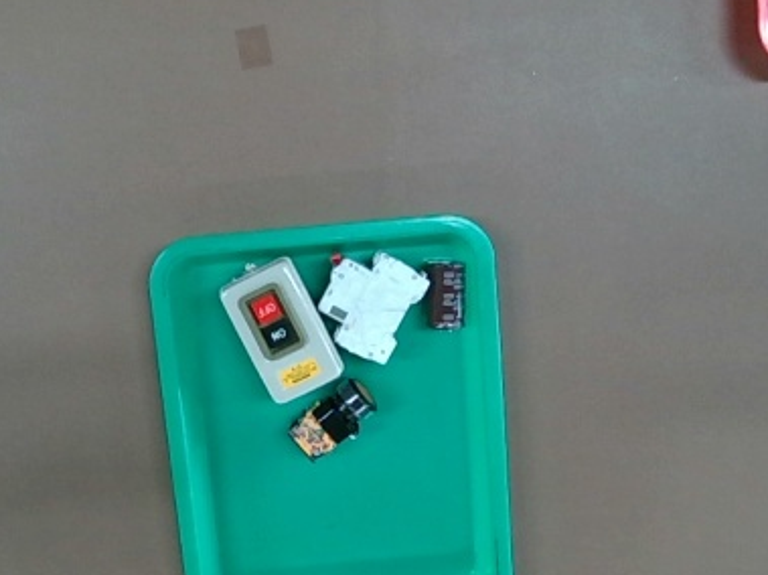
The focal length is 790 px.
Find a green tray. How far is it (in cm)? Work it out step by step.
Pixel: (377, 535)
Edges: (169, 443), (502, 414)
Size in the image = sqrt((502 - 169)**2 + (443 - 414)**2) = 334 px
Physical size ~ 26.4 cm
Depth = focal length * physical size / size in the image = 790 * 26.4 / 334 = 62.4 cm
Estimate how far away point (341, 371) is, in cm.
63.0
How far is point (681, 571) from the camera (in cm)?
66.5
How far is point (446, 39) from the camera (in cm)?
59.8
